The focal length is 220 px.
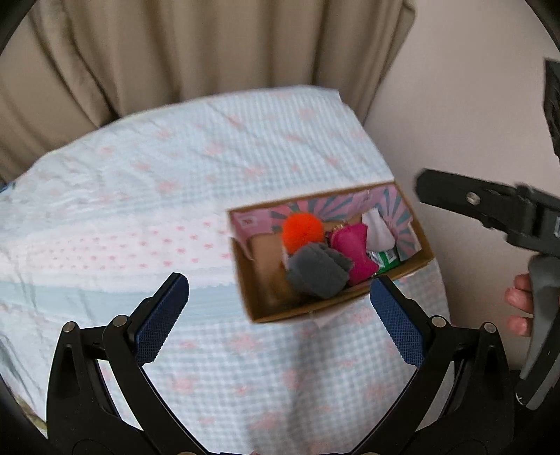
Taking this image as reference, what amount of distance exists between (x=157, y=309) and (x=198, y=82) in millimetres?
773

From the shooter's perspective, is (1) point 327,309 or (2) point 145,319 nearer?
(2) point 145,319

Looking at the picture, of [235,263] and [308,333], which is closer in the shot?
[235,263]

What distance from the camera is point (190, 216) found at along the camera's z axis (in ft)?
1.42

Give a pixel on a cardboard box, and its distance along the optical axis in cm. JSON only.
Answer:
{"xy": [266, 307], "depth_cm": 35.0}

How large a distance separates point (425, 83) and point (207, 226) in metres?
0.72

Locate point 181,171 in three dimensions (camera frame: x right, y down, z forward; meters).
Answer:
(-0.238, -0.108, 0.477)

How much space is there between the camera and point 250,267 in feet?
1.18

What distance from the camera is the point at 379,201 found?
1.343 feet

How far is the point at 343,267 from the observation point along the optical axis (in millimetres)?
308

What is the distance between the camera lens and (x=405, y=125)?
0.60m

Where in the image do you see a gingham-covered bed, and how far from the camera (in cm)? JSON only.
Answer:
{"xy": [174, 168], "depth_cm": 47.8}

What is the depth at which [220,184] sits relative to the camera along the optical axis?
0.47m

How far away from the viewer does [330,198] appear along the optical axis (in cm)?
36.9

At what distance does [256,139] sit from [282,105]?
14.3 cm

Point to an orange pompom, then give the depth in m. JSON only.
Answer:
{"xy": [303, 229], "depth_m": 0.342}

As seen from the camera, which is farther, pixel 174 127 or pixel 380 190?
pixel 174 127

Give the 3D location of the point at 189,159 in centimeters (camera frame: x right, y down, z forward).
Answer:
(-22.3, -14.0, 48.9)

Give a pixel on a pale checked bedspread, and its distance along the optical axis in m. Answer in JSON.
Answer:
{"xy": [146, 182], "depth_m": 0.462}

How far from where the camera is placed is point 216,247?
1.351 feet

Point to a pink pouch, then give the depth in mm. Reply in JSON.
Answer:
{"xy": [356, 252], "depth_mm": 340}

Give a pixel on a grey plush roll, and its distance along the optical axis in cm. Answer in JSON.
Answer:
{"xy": [316, 274], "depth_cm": 29.0}

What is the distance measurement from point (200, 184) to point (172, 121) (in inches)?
9.35
